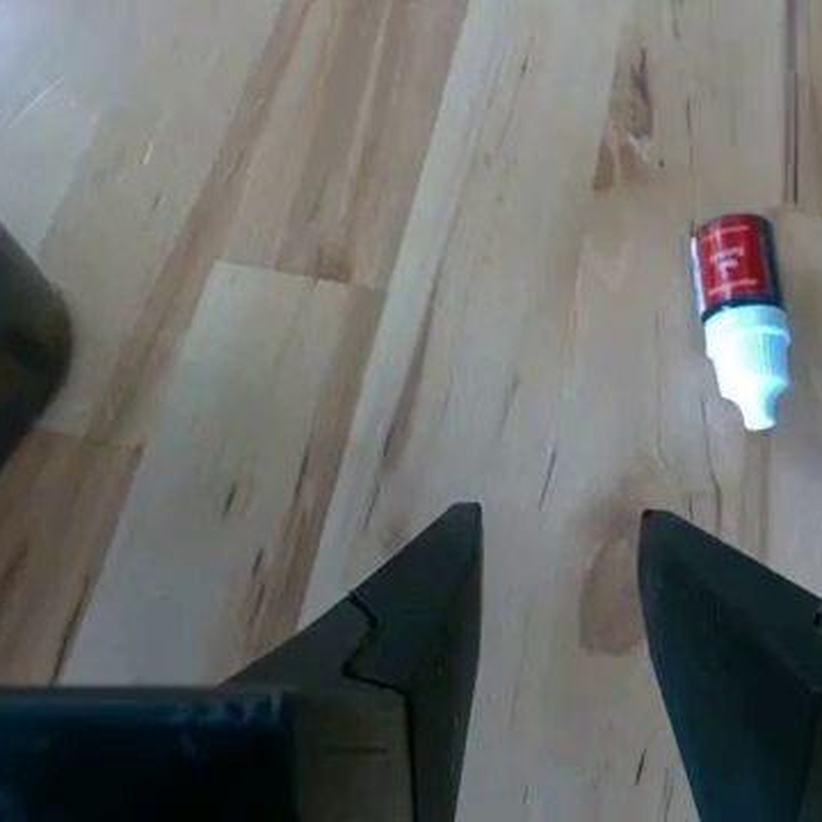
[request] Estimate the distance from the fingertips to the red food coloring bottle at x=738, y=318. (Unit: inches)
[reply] Something like 3.1 in.
